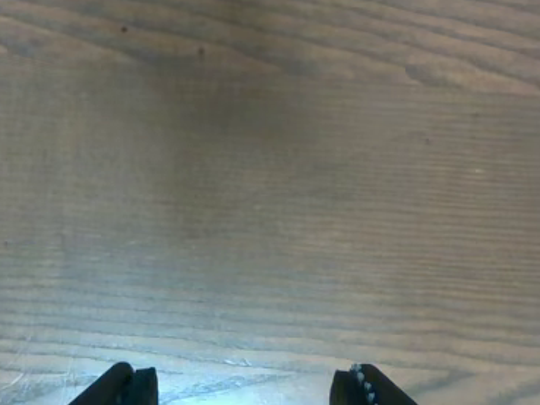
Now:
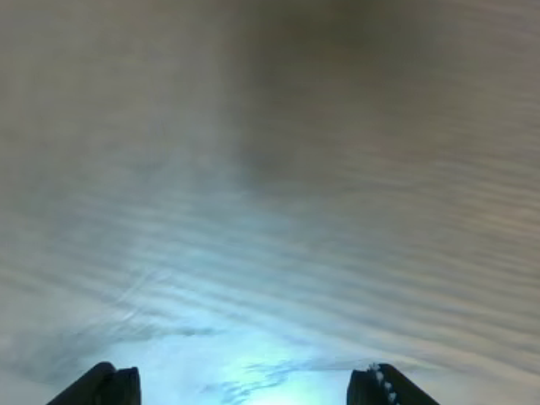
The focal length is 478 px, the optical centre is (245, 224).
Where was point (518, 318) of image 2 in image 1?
[347, 318]
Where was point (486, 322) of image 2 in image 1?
[323, 326]
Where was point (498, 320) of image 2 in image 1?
[332, 323]
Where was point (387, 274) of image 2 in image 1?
[236, 300]
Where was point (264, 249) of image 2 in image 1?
[131, 297]
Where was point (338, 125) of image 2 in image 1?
[176, 187]
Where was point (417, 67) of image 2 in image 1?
[230, 137]
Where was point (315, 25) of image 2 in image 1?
[145, 114]
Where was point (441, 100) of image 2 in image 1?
[252, 158]
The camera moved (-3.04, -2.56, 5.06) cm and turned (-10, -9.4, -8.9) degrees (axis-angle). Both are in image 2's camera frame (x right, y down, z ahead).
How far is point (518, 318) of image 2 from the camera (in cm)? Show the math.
Same point in image 1: (347, 318)
Lens distortion: small
Corrected for the turn = (347, 318) rotated by (10, 9.4, 8.9) degrees = (419, 257)
Parallax in x = 419 - 518 = -99 px
Pixels from centre = 419 - 245 = 174 px
Depth = (focal length * move right - pixels from centre * move ahead) / parallax = (478 * (-3.04) - 174 * 5.06) / (-99) = (-1453.12 - 880.44) / (-99) = -2333.56 / (-99) = 23.6 cm
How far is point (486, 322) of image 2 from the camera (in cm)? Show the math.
Same point in image 1: (323, 326)
Lens distortion: small
Corrected for the turn = (323, 326) rotated by (10, 9.4, 8.9) degrees = (393, 261)
Parallax in x = 393 - 486 = -93 px
Pixels from centre = 393 - 245 = 148 px
Depth = (focal length * move right - pixels from centre * move ahead) / parallax = (478 * (-3.04) - 148 * 5.06) / (-93) = (-1453.12 - 748.88) / (-93) = -2202 / (-93) = 23.7 cm
